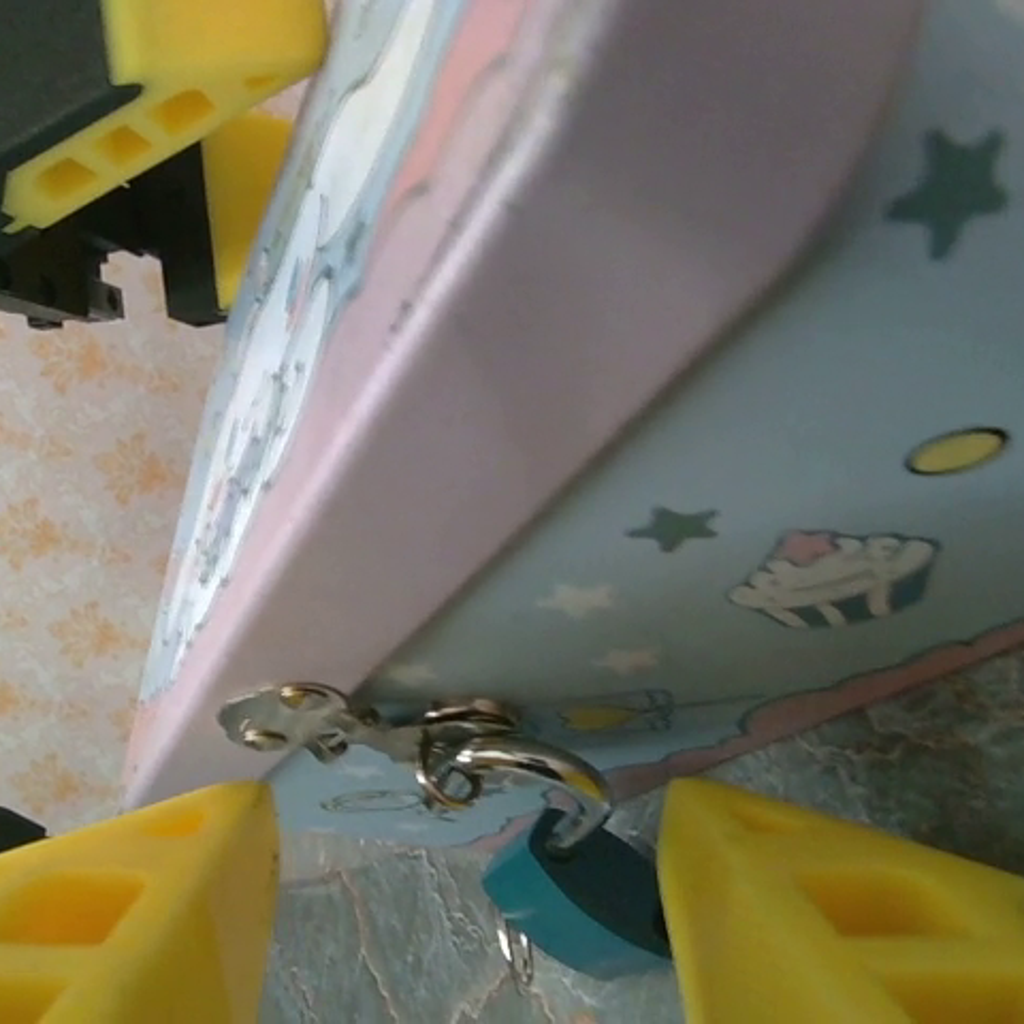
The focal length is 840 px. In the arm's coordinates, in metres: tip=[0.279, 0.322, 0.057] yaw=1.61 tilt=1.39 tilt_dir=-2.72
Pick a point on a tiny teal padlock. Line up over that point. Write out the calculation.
Tiny teal padlock: at (577, 897)
Spot straight below the gripper: (470, 818)
Offset right in the image ≈ -0.014 m (as if seen from straight overhead; perspective puts the point's pixel right of the landing spot)
Offset up in the image ≈ -0.002 m
Image right, in the arm's axes = (cos(yaw), sin(yaw)) = (cos(1.61), sin(1.61)) = (-0.039, 0.999)
Image up, in the arm's axes = (-sin(yaw), cos(yaw)) = (-0.999, -0.039)
Move = offset right · image right + offset up · image up = -0.014 · (-0.039, 0.999) + (-0.002) · (-0.999, -0.039) = (0.003, -0.014) m
Goal = tip + move = (0.279, 0.322) + (0.003, -0.014) = (0.282, 0.308) m
Length of the move = √(0.003² + (-0.014)²) = 0.014 m
Lined up before moving (within 0.02 m)? 0.014 < 0.02, so yes
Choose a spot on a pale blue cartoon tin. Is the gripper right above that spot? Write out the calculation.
Pale blue cartoon tin: at (801, 363)
Spot straight below the gripper: (470, 818)
Offset right in the image ≈ 0.063 m
Offset up in the image ≈ 0.008 m
Image right, in the arm's axes = (cos(yaw), sin(yaw)) = (cos(1.61), sin(1.61)) = (-0.039, 0.999)
Image up, in the arm's axes = (-sin(yaw), cos(yaw)) = (-0.999, -0.039)
Move = offset right · image right + offset up · image up = 0.063 · (-0.039, 0.999) + 0.008 · (-0.999, -0.039) = (-0.010, 0.063) m
Goal = tip + move = (0.279, 0.322) + (-0.010, 0.063) = (0.269, 0.385) m
Length of the move = √((-0.010)² + 0.063²) = 0.064 m
Lined up (within 0.02 m)? 0.064 ≥ 0.02, so no
